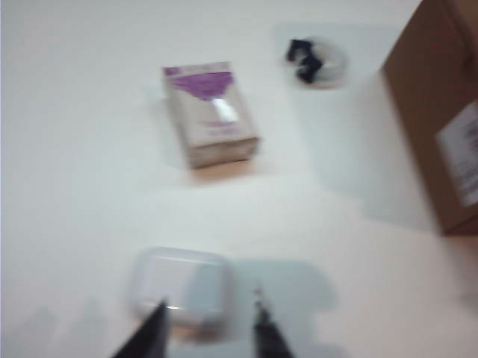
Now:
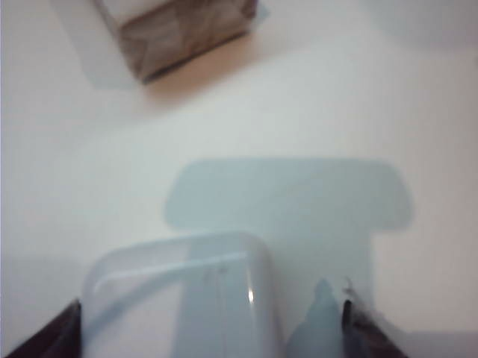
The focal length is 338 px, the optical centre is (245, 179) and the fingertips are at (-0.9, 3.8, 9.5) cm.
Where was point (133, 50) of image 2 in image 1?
[193, 156]
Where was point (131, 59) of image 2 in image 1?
[189, 159]
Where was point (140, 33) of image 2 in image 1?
[198, 151]
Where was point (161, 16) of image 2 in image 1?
[211, 147]
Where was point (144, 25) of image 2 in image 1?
[202, 149]
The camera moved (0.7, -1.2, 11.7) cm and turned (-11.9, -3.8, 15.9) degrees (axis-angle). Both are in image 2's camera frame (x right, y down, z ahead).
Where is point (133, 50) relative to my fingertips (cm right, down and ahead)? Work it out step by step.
Match in image 1: (193, 156)
Lens distortion: small
Without the rotation = (193, 156) rotated by (11.9, 3.8, -15.9) degrees = (200, 97)
Parallax in x = 200 - 133 = 67 px
Pixels from centre = 200 - 245 = -45 px
Depth = (focal length * move right - pixels from centre * move ahead) / parallax = (338 * 0.7 - (-45) * 11.7) / 67 = (236.6 - (-526.5)) / 67 = 763.1 / 67 = 11.4 cm
Right of the camera = (x - centre x) * depth / focal length = (133 - 245) * 11.4 / 338 = -3.8 cm
Down from the camera = (y - centre y) * depth / focal length = (50 - 179) * 11.4 / 338 = -4.4 cm
From the fingertips = (right, down, depth) - fingertips = (-3.8, -4.4, 11.4) - (-0.9, 3.8, 9.5) = (-2.9, -8.2, 1.9) cm
If I closed now, would that point be between the fingertips? no
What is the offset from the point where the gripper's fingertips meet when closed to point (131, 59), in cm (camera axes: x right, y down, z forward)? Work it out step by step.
Match in image 1: (189, 159)
Lens distortion: small
Without the rotation = (189, 159) rotated by (11.9, 3.8, -15.9) degrees = (197, 102)
Parallax in x = 197 - 131 = 66 px
Pixels from centre = 197 - 245 = -48 px
Depth = (focal length * move right - pixels from centre * move ahead) / parallax = (338 * 0.7 - (-48) * 11.7) / 66 = (236.6 - (-561.6)) / 66 = 798.2 / 66 = 12.1 cm
Right of the camera = (x - centre x) * depth / focal length = (131 - 245) * 12.1 / 338 = -4.1 cm
Down from the camera = (y - centre y) * depth / focal length = (59 - 179) * 12.1 / 338 = -4.3 cm
From the fingertips = (right, down, depth) - fingertips = (-4.1, -4.3, 12.1) - (-0.9, 3.8, 9.5) = (-3.2, -8.1, 2.6) cm
If I closed now, would that point be between the fingertips? no
